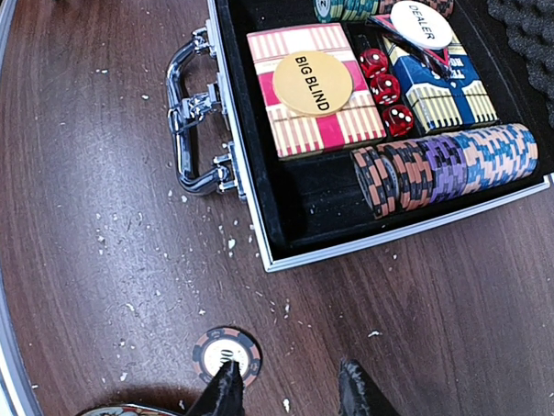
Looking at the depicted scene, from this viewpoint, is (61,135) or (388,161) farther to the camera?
(61,135)

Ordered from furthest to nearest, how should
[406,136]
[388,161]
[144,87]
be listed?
[144,87]
[406,136]
[388,161]

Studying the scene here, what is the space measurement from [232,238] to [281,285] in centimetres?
3.9

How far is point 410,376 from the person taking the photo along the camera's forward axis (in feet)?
0.546

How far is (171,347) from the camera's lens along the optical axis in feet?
0.549

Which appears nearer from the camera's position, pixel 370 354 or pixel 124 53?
pixel 370 354

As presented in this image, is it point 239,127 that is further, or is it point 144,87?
point 144,87

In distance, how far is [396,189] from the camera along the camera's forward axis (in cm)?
14.9

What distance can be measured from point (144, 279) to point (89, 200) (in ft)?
0.219

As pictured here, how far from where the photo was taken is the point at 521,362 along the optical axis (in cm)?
16.7

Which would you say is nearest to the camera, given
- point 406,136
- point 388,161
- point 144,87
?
point 388,161

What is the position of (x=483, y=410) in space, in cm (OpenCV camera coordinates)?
(15.1, 14.9, 16.0)

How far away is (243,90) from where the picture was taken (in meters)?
0.165

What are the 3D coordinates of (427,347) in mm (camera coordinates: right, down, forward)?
(97, 90, 170)

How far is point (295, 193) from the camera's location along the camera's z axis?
0.585 feet

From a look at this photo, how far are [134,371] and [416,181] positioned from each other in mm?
199

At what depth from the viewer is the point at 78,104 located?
0.649ft

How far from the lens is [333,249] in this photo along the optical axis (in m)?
0.149

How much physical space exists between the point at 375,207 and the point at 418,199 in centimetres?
2.6

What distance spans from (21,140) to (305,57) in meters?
0.230

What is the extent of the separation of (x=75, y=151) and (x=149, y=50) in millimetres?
95

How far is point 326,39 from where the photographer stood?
0.182 meters

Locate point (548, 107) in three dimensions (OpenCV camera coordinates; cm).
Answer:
(19.5, -7.2, 15.5)
